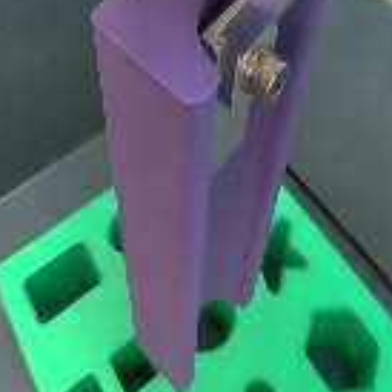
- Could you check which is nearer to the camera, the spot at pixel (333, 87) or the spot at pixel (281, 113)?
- The spot at pixel (281, 113) is closest.
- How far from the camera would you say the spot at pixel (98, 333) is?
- Looks like 12.2 inches.
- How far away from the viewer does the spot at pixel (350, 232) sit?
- About 16.6 inches from the camera.
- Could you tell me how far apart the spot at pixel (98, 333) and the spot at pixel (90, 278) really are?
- Roughly 2.5 inches.
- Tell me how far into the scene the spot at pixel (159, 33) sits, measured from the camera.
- The spot at pixel (159, 33) sits about 4.4 inches away.
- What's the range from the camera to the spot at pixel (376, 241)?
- Around 16.0 inches.
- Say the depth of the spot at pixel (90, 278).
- 14.5 inches, roughly.
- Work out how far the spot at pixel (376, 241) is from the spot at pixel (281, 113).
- approx 11.1 inches
